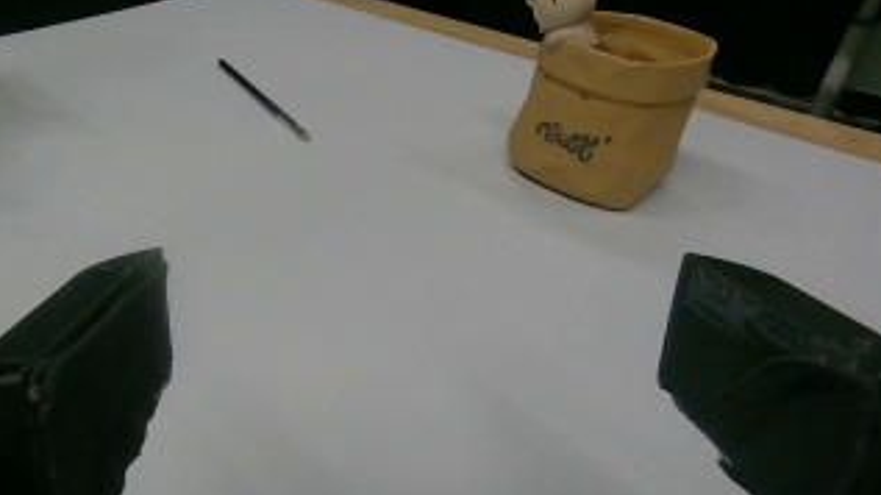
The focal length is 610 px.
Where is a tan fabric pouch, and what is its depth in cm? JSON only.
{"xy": [598, 123], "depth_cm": 28.2}
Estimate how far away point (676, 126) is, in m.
0.285
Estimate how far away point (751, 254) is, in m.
0.277
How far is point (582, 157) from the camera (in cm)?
29.5
